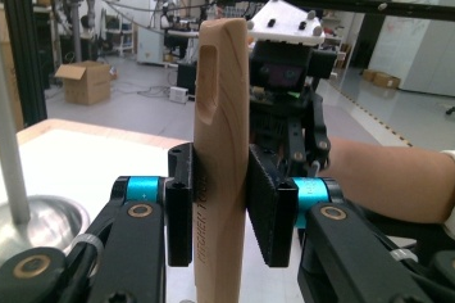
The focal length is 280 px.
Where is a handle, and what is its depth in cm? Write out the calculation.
Position in the image: (219, 122)
Edge pixels: (199, 162), (246, 163)
Span in pixels = sqrt((246 - 199)**2 + (163 - 162)**2) = 47 px
Actual span ~ 1.5 cm
Distance = focal length * actual span / span in pixels = 280 * 1.5 / 47 = 8.9 cm
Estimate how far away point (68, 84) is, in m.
2.75
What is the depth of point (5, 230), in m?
0.33
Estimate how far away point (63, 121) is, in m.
0.68
